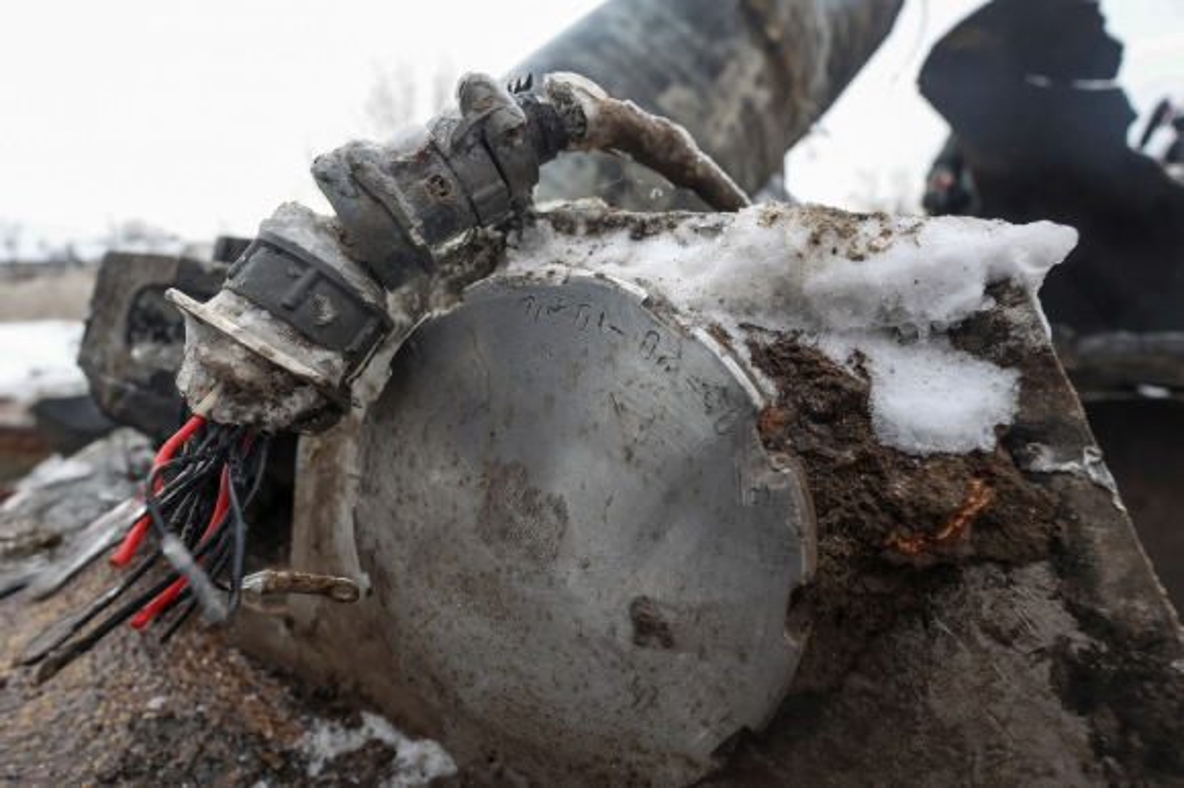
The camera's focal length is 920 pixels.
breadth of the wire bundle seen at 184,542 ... 0.039 m.
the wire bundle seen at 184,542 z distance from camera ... 0.289 m.
